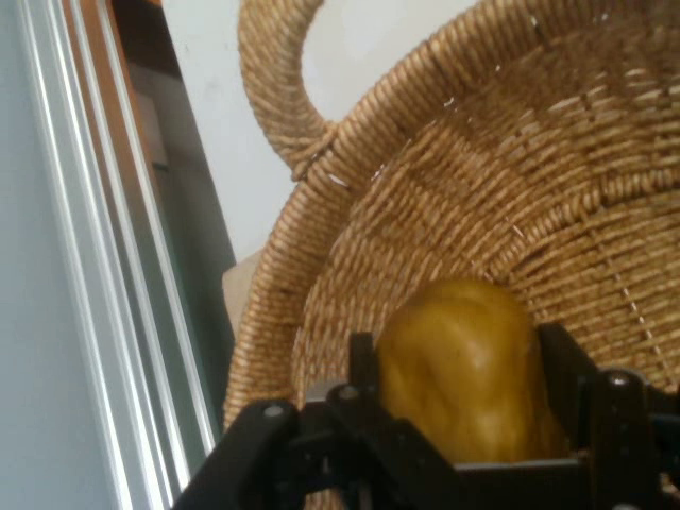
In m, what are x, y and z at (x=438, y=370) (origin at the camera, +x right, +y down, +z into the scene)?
(0.026, 0.031, 0.169)

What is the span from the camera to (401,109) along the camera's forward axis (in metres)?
0.188

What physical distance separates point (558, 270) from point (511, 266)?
16 millimetres

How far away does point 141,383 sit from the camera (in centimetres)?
45.1

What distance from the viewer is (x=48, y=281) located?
49.9 cm

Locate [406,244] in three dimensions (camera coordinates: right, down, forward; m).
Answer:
(0.024, -0.003, 0.230)

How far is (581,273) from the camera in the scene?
21.5 cm

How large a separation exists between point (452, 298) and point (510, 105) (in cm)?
6.4

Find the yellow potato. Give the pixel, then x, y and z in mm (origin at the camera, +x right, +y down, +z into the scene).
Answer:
(462, 367), at (31, 29, 165)

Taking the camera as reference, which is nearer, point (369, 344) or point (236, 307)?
point (369, 344)

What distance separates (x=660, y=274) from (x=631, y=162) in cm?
3.7

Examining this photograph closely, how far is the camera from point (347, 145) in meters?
0.191

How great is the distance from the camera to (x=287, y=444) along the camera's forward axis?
13.0cm

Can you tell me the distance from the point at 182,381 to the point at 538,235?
0.324 metres

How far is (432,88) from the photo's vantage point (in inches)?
7.25

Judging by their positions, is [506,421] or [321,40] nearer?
[506,421]

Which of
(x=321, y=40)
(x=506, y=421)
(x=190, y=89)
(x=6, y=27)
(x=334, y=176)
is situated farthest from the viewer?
(x=6, y=27)

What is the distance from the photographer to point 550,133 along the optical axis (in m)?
0.209
